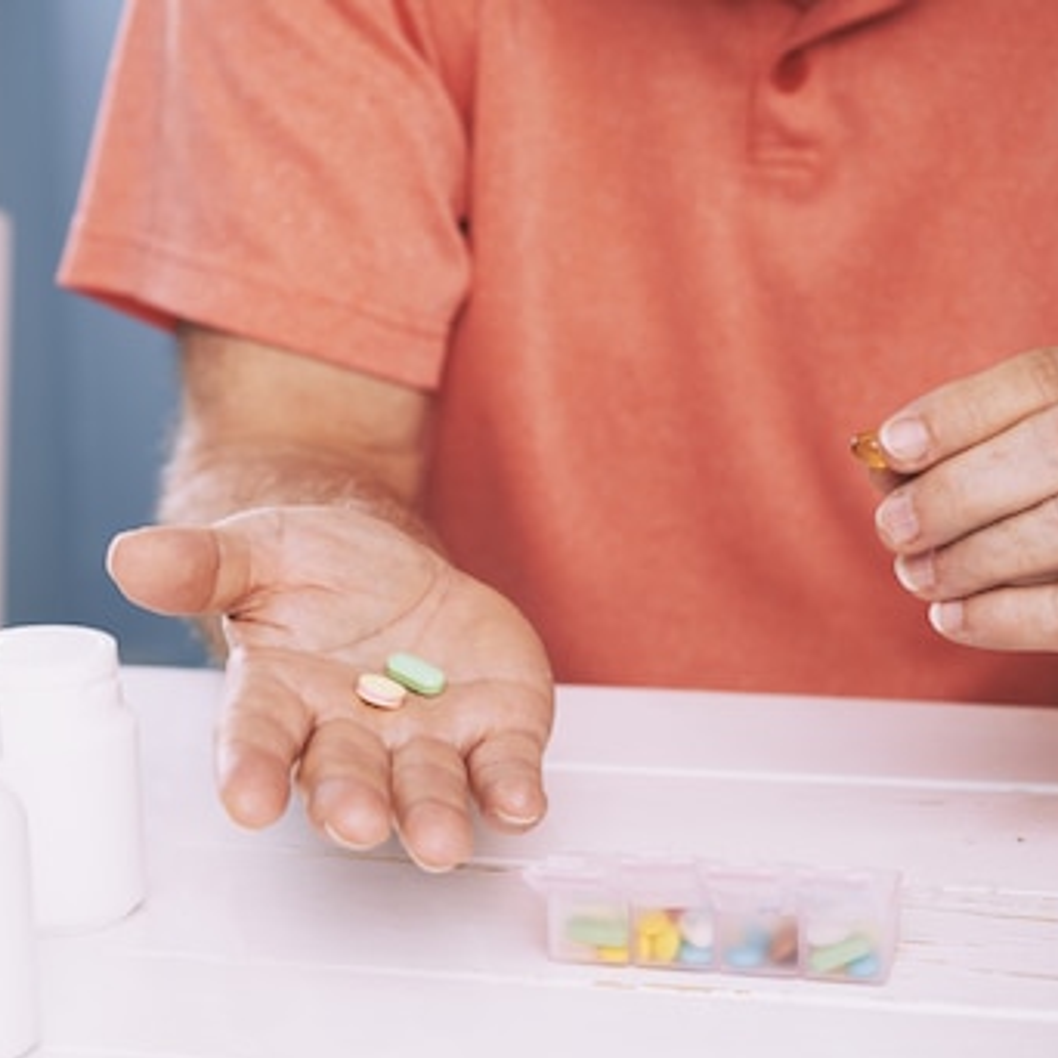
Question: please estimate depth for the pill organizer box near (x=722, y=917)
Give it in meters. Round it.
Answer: Roughly 1.05 meters.

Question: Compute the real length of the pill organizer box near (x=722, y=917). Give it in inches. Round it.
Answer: I'd put the pill organizer box near (x=722, y=917) at 4 inches.

